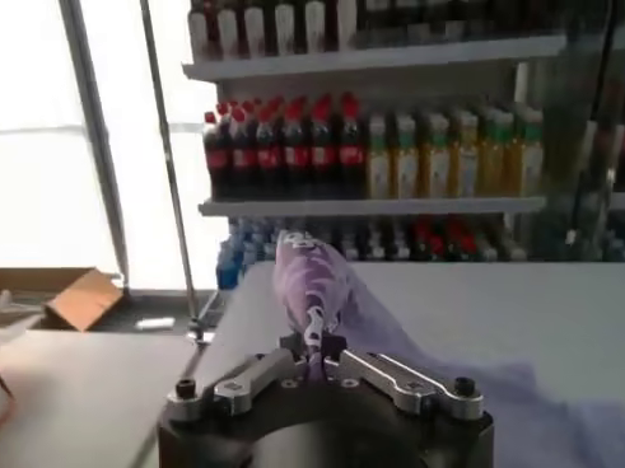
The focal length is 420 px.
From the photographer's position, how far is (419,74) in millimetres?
1303

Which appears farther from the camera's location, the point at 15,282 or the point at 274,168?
the point at 15,282

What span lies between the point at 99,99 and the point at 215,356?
5.428 feet

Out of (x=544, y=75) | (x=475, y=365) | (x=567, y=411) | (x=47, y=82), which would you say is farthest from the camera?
(x=47, y=82)

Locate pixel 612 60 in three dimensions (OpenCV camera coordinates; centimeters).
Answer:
(59.1, -34.2, 85.4)

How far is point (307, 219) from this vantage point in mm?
1349

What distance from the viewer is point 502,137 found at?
1039 millimetres

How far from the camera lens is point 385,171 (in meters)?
1.074

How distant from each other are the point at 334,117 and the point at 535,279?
680mm

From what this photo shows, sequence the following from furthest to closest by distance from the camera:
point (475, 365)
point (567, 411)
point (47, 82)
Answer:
point (47, 82)
point (475, 365)
point (567, 411)

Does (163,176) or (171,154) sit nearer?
(171,154)

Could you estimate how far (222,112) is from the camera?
3.810ft

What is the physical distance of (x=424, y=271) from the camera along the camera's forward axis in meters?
0.566

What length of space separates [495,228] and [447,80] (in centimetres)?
47.3

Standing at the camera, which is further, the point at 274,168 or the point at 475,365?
the point at 274,168

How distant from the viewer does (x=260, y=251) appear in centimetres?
120.8

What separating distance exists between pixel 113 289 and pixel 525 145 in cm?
179.4

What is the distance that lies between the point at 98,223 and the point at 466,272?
1.851 metres

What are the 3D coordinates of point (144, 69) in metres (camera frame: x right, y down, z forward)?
(-0.668, -0.653, 1.620)

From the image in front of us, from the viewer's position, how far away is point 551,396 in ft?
1.170

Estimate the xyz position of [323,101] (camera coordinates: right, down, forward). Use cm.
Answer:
(3.0, -36.8, 116.6)

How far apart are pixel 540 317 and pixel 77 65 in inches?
72.44

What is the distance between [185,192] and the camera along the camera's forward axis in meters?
1.753
